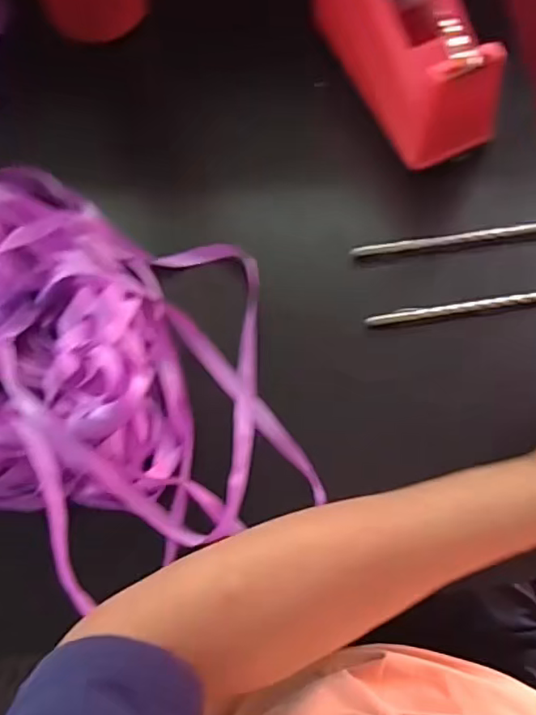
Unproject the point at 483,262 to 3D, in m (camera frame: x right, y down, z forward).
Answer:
(0.138, -0.052, 0.380)

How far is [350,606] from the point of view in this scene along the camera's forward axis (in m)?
0.256

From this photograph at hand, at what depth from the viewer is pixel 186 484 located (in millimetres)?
336

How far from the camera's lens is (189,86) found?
53.6 cm

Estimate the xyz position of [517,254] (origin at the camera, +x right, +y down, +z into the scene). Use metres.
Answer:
(0.160, -0.058, 0.381)

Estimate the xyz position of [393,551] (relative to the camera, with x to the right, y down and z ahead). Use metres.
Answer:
(0.058, 0.090, 0.253)

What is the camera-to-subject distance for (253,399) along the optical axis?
361 mm

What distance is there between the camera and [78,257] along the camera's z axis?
15.28 inches

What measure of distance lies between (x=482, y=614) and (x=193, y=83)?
1.601 ft

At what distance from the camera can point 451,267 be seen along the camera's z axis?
38.4cm

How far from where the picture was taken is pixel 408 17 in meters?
0.415

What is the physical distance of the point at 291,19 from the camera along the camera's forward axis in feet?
1.676

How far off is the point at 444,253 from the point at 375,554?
21.6 cm

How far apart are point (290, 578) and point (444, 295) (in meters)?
0.213

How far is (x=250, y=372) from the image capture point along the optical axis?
370mm
